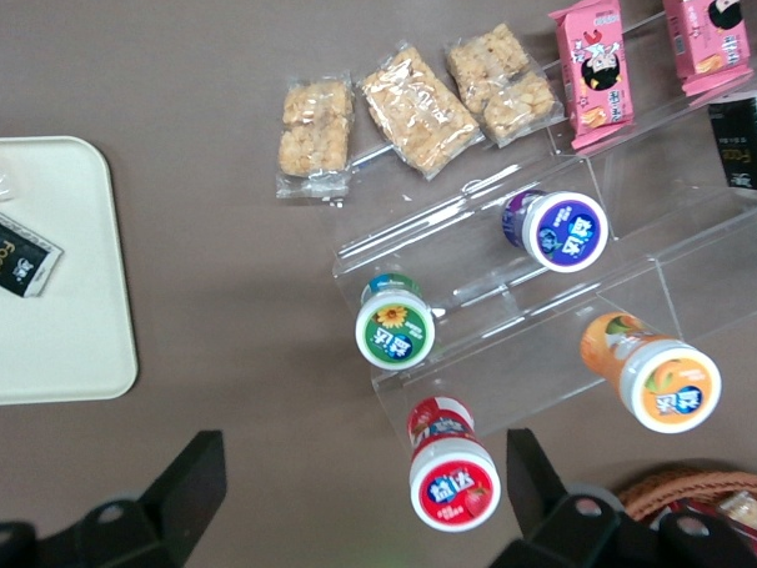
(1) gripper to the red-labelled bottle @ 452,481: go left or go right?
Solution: right
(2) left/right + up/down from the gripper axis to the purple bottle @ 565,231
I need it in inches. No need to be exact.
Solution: right by 5 inches and up by 2 inches
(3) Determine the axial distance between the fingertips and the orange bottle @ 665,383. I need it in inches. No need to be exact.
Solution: 5 inches
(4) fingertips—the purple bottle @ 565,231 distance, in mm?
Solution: 222 millimetres
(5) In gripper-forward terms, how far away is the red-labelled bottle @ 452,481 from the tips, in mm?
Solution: 122 millimetres
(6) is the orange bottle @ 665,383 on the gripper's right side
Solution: yep
